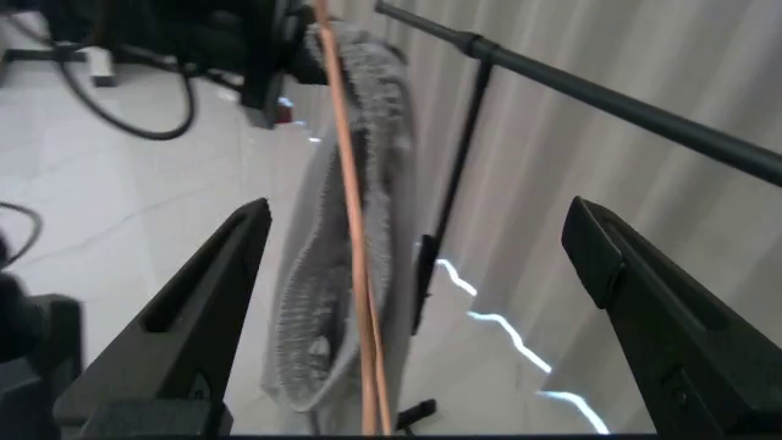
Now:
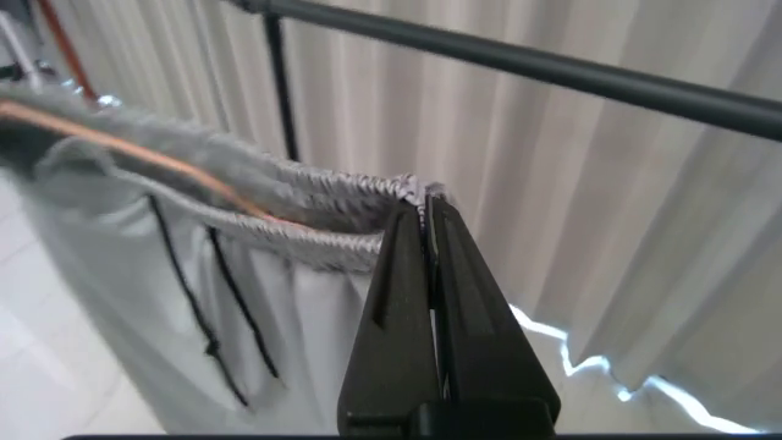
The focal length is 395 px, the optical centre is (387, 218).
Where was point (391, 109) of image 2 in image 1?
[535, 175]
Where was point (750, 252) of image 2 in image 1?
out of view
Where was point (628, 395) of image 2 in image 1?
out of view
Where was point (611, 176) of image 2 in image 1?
[768, 313]
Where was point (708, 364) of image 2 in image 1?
out of view
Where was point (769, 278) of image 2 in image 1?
out of view
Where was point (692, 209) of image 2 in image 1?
out of view
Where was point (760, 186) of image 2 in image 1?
out of view
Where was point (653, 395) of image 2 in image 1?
out of view
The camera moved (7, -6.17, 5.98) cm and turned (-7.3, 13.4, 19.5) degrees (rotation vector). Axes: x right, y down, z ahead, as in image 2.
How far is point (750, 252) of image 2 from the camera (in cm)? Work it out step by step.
Match in image 1: out of view, so can't triangulate
Depth by eye ≈ 83.8 cm
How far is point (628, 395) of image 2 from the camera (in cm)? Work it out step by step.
Match in image 1: out of view, so can't triangulate
Depth by eye ≈ 121.5 cm
